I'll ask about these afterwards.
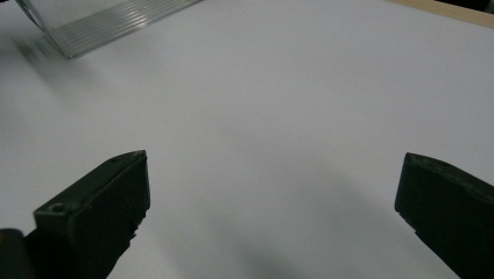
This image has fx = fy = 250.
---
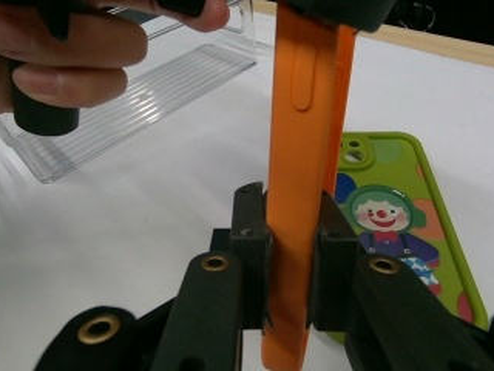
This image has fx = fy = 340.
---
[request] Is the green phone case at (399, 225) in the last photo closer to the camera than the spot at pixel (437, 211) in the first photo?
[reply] No
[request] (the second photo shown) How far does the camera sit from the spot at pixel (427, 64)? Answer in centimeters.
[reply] Approx. 33.1cm
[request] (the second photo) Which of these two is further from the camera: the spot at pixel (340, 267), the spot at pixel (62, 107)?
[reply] The spot at pixel (62, 107)
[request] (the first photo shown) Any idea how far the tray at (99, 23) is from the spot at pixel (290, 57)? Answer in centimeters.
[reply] Approx. 27.3cm
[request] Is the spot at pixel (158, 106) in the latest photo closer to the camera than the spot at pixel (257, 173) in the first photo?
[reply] No
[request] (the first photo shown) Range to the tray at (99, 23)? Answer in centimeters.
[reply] Approx. 35.0cm
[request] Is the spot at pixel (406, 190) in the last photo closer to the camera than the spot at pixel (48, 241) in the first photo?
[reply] No
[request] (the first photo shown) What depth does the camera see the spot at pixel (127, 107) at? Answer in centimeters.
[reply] Approx. 24.1cm
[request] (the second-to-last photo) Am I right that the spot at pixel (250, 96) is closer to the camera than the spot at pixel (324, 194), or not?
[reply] No
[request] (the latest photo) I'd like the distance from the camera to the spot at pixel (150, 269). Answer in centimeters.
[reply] Approx. 20.2cm
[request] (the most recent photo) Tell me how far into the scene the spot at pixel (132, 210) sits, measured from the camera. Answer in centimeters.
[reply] Approx. 23.9cm
